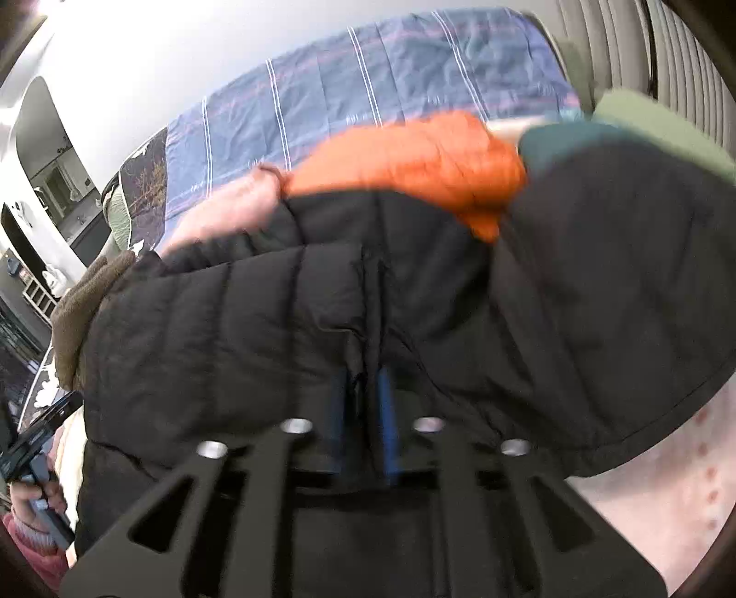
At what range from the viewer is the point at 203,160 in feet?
2.711

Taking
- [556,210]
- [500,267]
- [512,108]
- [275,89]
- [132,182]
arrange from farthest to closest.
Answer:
[132,182] → [275,89] → [512,108] → [500,267] → [556,210]

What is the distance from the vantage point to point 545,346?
10.9cm

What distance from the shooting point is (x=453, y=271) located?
16.5cm

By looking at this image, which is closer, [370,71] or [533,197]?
[533,197]

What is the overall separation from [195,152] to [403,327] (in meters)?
1.097

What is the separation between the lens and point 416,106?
2.220 feet

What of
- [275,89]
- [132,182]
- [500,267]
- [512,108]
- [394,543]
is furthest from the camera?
[132,182]

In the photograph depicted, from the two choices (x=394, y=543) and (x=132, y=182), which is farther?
(x=132, y=182)

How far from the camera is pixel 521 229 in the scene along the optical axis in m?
0.149

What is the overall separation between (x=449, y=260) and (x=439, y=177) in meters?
0.072

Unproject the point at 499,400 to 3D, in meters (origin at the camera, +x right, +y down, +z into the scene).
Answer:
(0.066, 0.049, 0.121)

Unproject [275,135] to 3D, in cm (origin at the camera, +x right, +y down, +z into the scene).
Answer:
(-28.6, -52.5, 77.3)

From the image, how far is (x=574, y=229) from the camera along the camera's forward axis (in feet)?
0.368

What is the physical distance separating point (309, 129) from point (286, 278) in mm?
782

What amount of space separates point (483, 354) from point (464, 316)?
2.8 cm

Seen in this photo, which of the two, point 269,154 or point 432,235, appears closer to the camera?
point 432,235

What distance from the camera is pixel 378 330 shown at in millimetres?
150

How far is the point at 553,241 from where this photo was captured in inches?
4.85

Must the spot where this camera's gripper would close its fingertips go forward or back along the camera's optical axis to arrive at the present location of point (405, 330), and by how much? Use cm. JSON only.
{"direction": "forward", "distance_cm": 2.6}

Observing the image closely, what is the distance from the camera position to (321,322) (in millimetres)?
154

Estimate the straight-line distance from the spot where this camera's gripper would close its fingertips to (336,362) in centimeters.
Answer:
2.2

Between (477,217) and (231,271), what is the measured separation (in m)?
0.187

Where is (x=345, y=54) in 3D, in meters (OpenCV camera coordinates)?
(-0.063, -0.790, 0.665)

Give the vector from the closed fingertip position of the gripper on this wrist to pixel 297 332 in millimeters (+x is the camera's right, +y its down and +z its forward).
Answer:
(-39, -18, 28)

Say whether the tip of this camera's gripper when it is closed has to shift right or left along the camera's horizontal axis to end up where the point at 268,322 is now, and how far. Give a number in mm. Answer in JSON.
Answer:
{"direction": "left", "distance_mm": 57}
